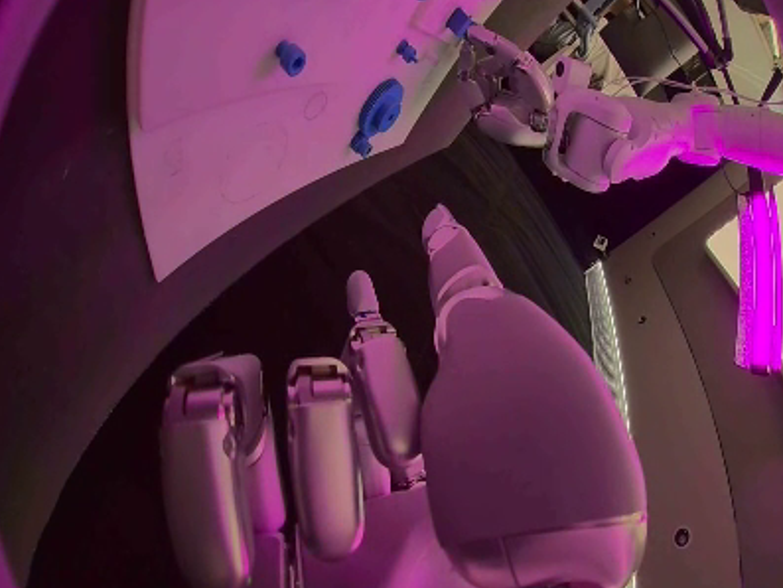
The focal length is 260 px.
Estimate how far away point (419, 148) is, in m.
0.529
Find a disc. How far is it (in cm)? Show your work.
Location: (379, 111)
Endpoints: (365, 134), (399, 83)
Size in the image = √((399 − 365)² + (134 − 83)²) = 61 px
Real size ≈ 5.8 cm
Depth = focal length × real size / size in the image = 260 × 5.8 / 61 = 24.7 cm
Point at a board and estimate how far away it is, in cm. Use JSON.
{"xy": [221, 154], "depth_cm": 12.5}
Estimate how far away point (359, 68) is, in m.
0.179
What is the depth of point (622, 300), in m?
1.845
